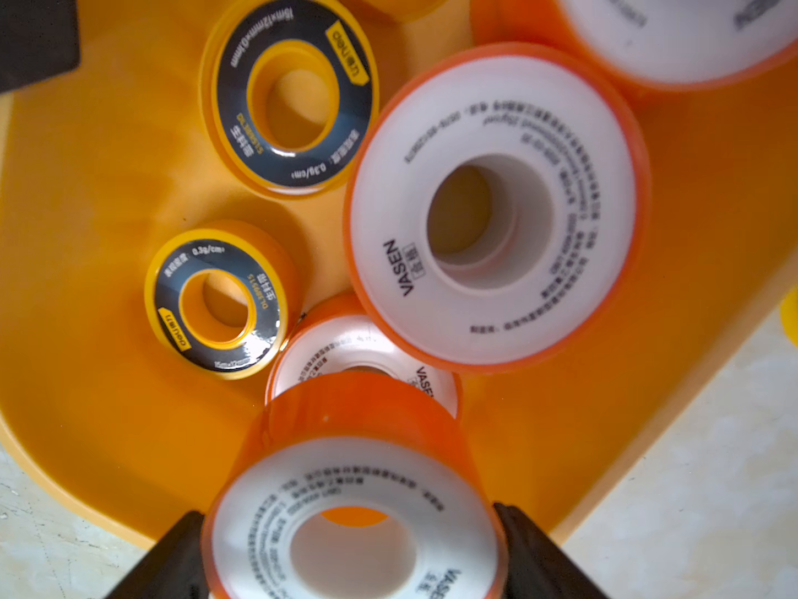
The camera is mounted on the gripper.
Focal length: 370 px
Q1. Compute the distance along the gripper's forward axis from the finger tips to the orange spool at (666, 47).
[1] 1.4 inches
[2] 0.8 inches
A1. 1

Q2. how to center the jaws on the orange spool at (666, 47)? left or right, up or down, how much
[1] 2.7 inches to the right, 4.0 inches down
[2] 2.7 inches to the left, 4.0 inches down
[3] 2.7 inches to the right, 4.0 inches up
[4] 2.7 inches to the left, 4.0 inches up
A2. 3

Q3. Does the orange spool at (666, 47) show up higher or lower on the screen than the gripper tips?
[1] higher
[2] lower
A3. 1

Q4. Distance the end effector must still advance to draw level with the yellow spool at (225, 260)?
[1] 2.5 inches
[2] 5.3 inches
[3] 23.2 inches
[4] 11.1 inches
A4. 1

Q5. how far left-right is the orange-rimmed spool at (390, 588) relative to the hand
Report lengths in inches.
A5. 0.3 inches to the right

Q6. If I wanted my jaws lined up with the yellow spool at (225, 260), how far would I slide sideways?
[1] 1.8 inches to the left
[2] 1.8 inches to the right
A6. 1

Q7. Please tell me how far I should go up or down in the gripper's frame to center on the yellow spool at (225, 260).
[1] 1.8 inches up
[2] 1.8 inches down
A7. 1

